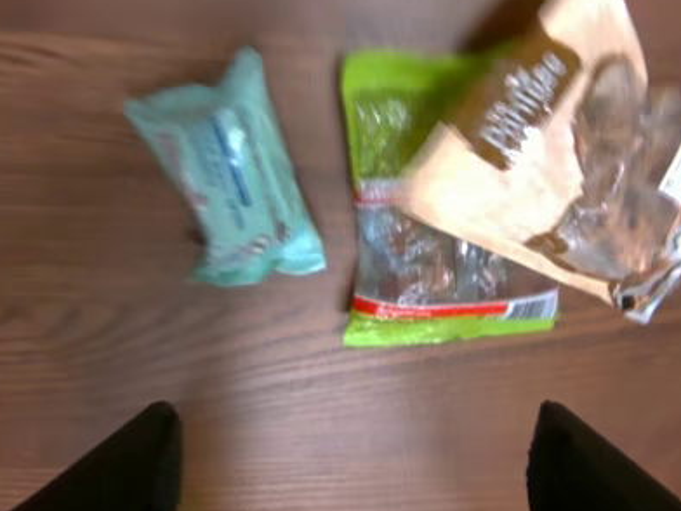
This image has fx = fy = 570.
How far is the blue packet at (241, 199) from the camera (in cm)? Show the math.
True span ≈ 11.1 cm
Edge pixels: (193, 85), (272, 271)
Span in the image = √((272 − 193)² + (271 − 85)²) = 202 px
Depth = focal length × true span ÷ span in the image = 570 × 11.1 ÷ 202 = 31.3 cm
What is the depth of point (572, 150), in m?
0.312
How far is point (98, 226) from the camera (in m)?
0.338
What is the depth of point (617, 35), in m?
0.295
